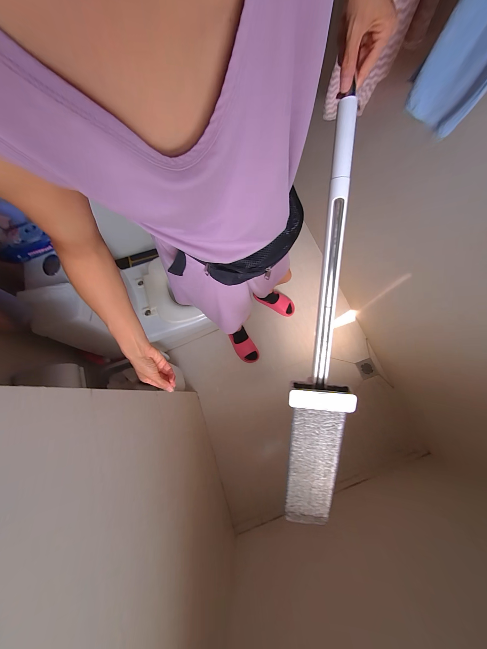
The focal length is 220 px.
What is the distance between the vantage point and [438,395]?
1102 millimetres

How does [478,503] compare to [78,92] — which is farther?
[478,503]

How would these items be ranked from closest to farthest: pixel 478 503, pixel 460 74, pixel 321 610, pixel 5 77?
1. pixel 5 77
2. pixel 460 74
3. pixel 478 503
4. pixel 321 610

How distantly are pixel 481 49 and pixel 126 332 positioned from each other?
83.2 centimetres

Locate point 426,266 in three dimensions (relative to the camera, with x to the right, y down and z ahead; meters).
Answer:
(0.797, -0.253, 0.968)

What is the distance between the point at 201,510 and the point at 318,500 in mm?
652

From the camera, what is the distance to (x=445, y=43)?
1.392ft

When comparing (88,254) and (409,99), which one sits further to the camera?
(409,99)

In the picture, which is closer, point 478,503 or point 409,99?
point 409,99

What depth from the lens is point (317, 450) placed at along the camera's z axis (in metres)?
0.47

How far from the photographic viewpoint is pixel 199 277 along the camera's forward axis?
458mm

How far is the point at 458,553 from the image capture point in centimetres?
97.8

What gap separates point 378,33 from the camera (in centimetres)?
29.4

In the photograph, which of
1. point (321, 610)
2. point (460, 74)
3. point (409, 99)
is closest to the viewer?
point (460, 74)

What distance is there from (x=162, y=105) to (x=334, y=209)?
0.29 meters

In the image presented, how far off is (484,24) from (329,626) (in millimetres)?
2125

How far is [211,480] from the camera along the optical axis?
1.05 m

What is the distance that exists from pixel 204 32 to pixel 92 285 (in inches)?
12.84

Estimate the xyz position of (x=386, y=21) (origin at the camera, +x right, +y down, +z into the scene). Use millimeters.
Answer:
(184, -389, 285)

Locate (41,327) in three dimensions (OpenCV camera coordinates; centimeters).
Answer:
(-53.9, 0.8, 59.3)

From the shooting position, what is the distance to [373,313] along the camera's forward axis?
122.0cm

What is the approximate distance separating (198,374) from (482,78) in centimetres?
128.9

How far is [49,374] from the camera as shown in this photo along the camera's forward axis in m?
0.69
